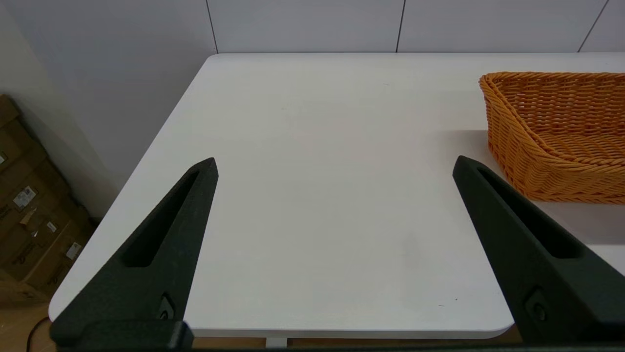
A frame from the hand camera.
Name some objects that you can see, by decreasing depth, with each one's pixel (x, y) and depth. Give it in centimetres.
- brown cardboard box: [42, 191]; 94.3 cm
- brown cardboard box: [41, 283]; 93.9 cm
- brown cardboard box: [17, 171]; 86.6 cm
- brown cardboard box: [15, 141]; 85.8 cm
- brown cardboard box: [8, 112]; 83.5 cm
- brown wicker basket: [555, 137]; 44.5 cm

